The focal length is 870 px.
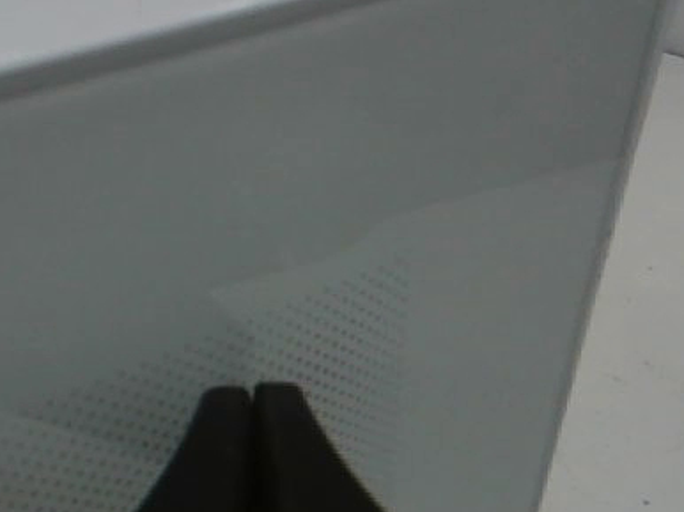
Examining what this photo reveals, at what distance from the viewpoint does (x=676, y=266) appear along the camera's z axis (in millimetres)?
466

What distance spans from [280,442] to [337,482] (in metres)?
0.011

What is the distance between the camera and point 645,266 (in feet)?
1.526

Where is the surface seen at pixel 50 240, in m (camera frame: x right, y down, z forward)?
(-0.035, -0.002, 0.102)

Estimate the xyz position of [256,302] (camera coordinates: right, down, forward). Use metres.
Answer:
(-0.012, 0.007, 0.125)

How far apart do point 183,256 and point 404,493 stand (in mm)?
85

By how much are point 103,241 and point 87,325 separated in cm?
1.2

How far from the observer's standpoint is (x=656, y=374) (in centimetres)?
40.3

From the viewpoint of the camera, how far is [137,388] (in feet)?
0.397

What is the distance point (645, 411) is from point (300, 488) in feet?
1.066

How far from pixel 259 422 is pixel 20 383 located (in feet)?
0.104

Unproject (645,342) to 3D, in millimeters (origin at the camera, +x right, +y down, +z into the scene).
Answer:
(138, 40, 418)

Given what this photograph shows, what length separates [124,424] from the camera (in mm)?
122

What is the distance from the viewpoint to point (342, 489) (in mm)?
89

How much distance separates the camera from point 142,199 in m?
0.106

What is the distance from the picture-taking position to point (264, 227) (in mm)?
119

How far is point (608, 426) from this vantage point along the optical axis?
377 mm
